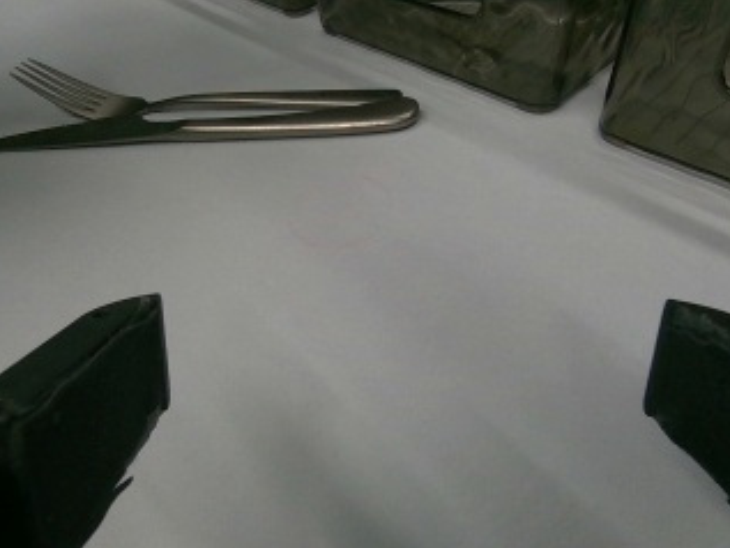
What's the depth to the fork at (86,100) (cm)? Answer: 26.2 centimetres.
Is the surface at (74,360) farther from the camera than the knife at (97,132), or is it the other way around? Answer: The knife at (97,132).
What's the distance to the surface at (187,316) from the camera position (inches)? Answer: 6.5 inches.
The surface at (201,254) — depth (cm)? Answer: 18.3 centimetres.
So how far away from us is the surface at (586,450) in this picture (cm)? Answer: 12.4 centimetres.
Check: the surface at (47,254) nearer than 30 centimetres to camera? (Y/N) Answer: Y.
